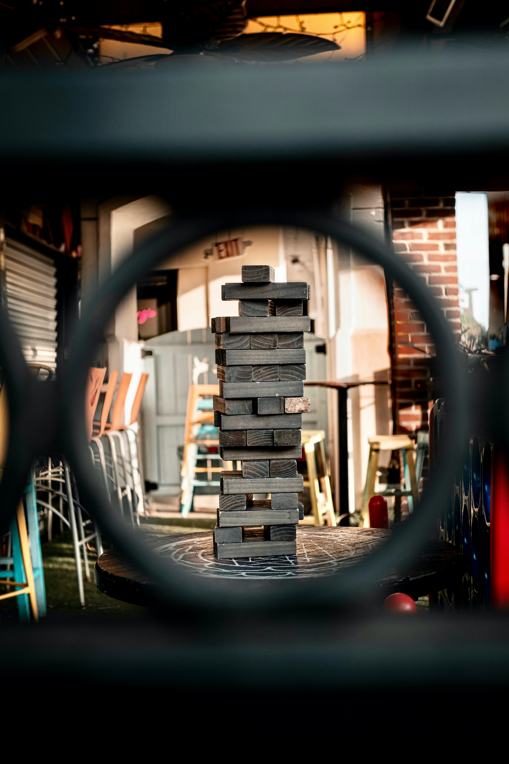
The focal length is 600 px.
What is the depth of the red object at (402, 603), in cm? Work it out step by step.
Edges: (383, 604), (415, 604)
Actual size ≈ 5.4 cm
Size in pixels = 415 − 383 = 32 px
Distance from the camera = focal length × actual size / size in pixels = 600 × 5.4 / 32 = 101.2 cm
